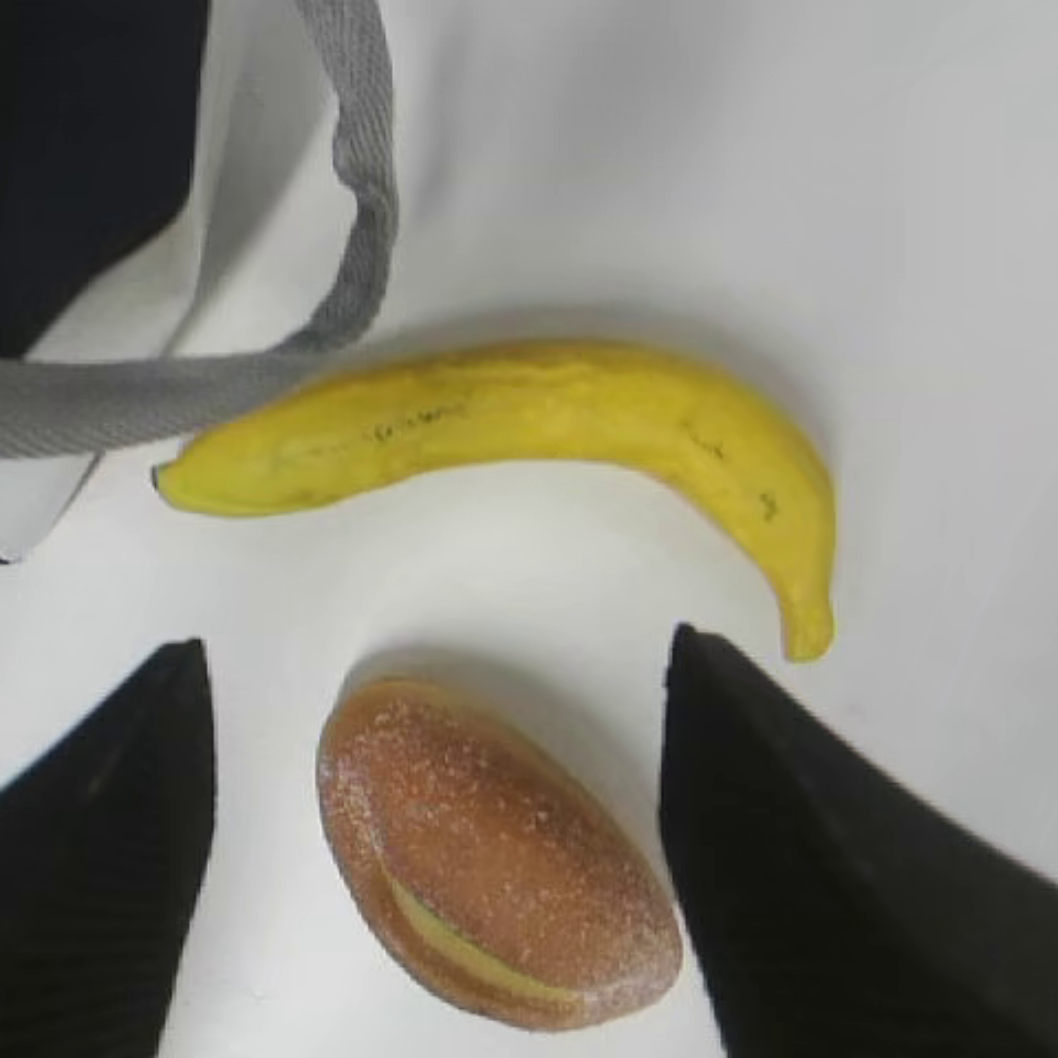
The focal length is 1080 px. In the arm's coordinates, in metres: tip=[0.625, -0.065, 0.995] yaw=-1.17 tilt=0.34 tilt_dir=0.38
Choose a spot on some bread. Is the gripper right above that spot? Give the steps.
Bread: pixel (497, 869)
Where the gripper would land: (415, 515)
Offset right in the image ≈ 0.019 m
Offset up in the image ≈ -0.079 m
Image right, in the arm's axes = (cos(yaw), sin(yaw)) = (cos(-1.17), sin(-1.17)) = (0.390, -0.921)
Image up, in the arm's axes = (-sin(yaw), cos(yaw)) = (0.921, 0.390)
Move = offset right × image right + offset up × image up = 0.019 × (0.390, -0.921) + (-0.079) × (0.921, 0.390) = (-0.065, -0.048) m
Target = tip + move = (0.625, -0.065) + (-0.065, -0.048) = (0.560, -0.113) m
Distance to move = √((-0.065)² + (-0.048)²) = 0.081 m
Lined up (within 0.02 m)? 0.081 ≥ 0.02, so no
